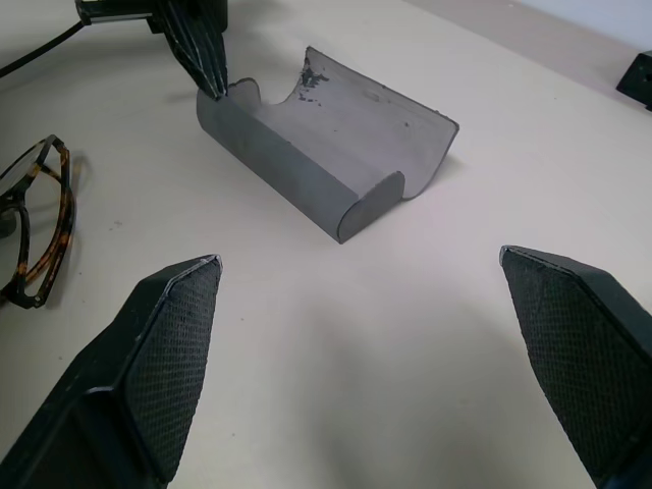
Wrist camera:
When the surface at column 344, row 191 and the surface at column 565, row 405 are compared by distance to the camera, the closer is the surface at column 565, row 405.
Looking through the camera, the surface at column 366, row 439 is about 160 mm away.
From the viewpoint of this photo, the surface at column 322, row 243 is 237 mm away.
